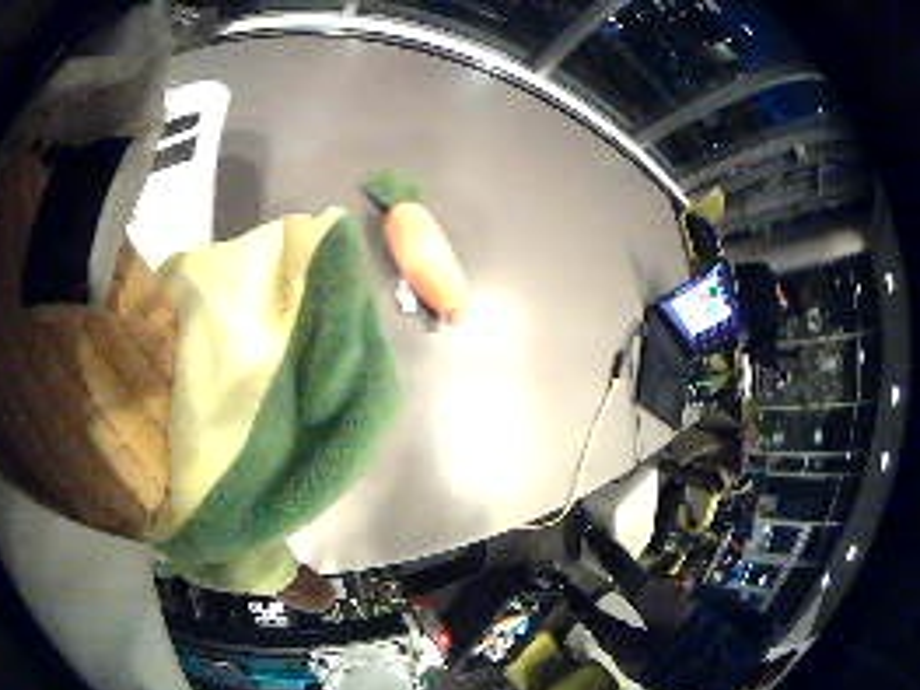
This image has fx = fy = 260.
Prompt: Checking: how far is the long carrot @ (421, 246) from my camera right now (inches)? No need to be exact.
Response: 11

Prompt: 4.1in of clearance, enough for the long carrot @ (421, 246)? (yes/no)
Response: Yes

